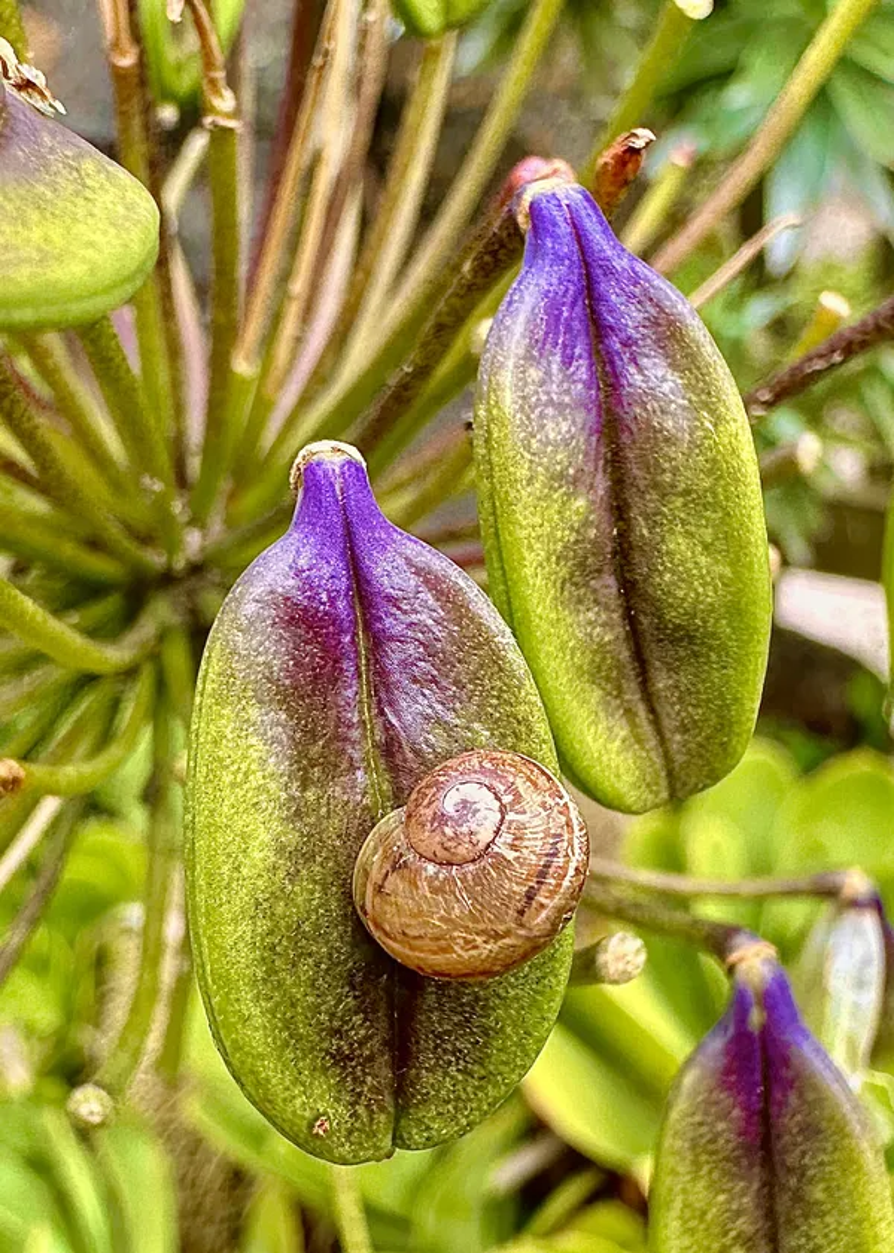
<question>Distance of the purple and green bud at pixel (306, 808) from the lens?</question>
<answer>About 9.3 centimeters.</answer>
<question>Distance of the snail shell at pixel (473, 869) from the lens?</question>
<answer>About 8.4 centimeters.</answer>
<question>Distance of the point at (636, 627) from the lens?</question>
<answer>About 10.7 centimeters.</answer>
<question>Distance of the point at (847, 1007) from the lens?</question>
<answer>About 13.6 centimeters.</answer>
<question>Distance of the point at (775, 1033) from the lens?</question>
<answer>About 11.9 centimeters.</answer>
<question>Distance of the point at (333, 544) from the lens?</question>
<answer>About 9.5 centimeters.</answer>
